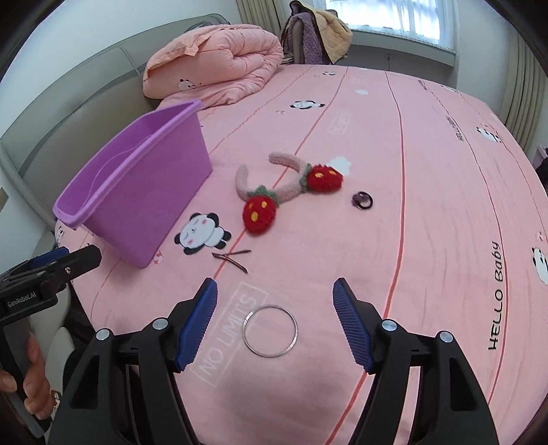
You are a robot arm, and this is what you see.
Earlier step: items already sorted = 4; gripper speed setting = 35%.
In this photo, does the surface at (391,273) lie less than 200 mm from the point the shot was taken from? True or false?

False

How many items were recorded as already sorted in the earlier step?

The earlier step recorded 4 items as already sorted.

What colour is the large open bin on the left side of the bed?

Purple

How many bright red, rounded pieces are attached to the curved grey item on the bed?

There are two bright red pieces.

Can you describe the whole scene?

Several small accessories are spread out on a pink patterned bed sheet, including a thin black ring and a curved grey item with red ends. A large open bin stands on the left, and folded fabric lies near the headboard. Dark mechanical parts reach in from the bottom and sides of the view.

In three-dimensional space, how far apart are the tub at pixel (137,192) and the surface at (338,246) in millimeters? Answer in a sentence.

The tub at pixel (137,192) and the surface at (338,246) sit about 337 mm from each other.

Is the tub at pixel (137,192) set back farther from the camera than the surface at (329,410)? True or false?

True

